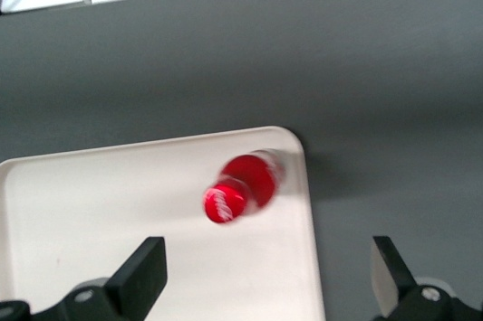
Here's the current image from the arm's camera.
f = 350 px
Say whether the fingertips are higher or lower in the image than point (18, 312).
Higher

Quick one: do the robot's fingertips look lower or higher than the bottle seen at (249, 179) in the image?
Lower

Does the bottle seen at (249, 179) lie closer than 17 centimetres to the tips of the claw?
Yes

